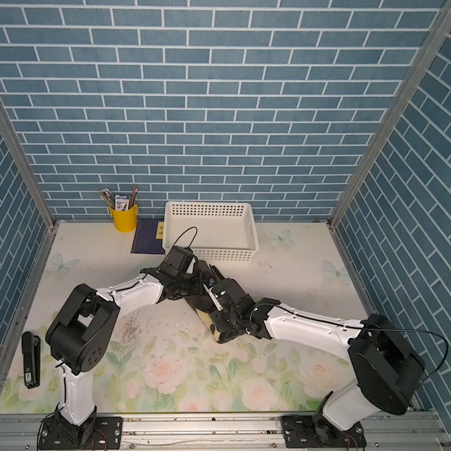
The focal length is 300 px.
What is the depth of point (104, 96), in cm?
87.8
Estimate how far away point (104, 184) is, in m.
1.13
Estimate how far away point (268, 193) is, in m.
1.16
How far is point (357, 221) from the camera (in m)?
1.13
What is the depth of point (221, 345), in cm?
89.0
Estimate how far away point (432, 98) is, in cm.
79.0
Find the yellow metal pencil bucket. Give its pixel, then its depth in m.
(125, 221), 1.165 m
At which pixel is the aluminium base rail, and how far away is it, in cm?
(243, 449), 73.2 cm
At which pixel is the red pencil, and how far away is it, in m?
(135, 189), 1.128 m
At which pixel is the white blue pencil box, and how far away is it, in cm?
(122, 202), 107.0 cm
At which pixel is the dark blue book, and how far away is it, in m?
(146, 228), 1.197 m
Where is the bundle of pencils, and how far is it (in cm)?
(105, 194), 107.4 cm
